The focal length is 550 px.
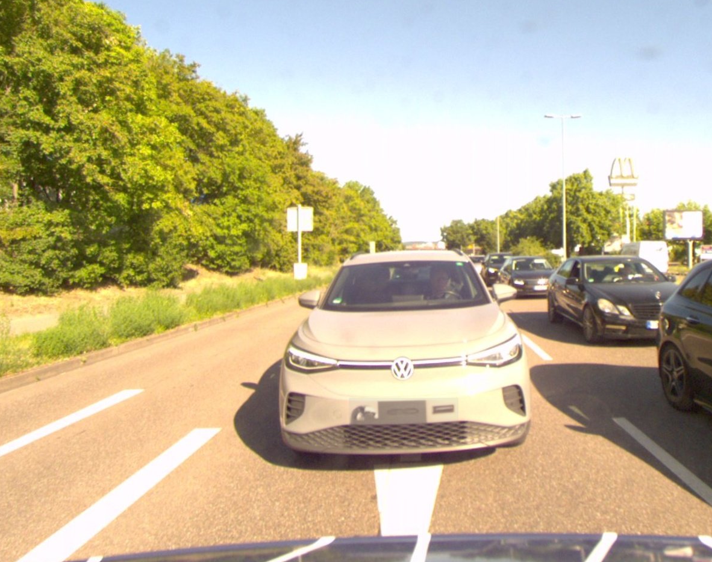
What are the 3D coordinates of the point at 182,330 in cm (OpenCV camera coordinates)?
(-378, 109, 1314)

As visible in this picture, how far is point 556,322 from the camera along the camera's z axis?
11344 millimetres

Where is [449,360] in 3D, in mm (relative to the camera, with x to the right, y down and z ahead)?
(680, 546, 3767)

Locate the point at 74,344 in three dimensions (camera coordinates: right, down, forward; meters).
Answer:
(-4.22, 0.96, 9.16)

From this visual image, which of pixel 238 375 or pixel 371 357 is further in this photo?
pixel 238 375

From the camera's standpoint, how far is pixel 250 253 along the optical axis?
3305 cm

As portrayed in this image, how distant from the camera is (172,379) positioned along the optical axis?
8653mm

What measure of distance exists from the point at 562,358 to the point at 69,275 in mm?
15438

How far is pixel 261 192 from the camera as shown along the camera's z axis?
31.0 meters

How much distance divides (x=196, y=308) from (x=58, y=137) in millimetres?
5658

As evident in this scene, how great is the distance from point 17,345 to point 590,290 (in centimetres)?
1006

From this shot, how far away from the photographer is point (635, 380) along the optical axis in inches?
264

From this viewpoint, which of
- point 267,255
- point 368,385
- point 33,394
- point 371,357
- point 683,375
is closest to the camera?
point 368,385

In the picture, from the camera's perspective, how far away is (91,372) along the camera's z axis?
948 centimetres

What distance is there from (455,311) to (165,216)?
18079 millimetres

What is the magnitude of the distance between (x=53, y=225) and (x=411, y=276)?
13463mm

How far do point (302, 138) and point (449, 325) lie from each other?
4318cm

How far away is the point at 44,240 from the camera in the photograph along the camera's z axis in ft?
52.3

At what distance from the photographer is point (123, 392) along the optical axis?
794cm

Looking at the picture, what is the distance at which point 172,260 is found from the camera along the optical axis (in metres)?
22.0

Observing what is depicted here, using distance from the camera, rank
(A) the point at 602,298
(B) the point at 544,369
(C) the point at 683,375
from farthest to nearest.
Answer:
(A) the point at 602,298 > (B) the point at 544,369 > (C) the point at 683,375

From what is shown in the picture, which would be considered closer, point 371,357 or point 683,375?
point 371,357

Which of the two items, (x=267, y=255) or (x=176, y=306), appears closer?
(x=176, y=306)
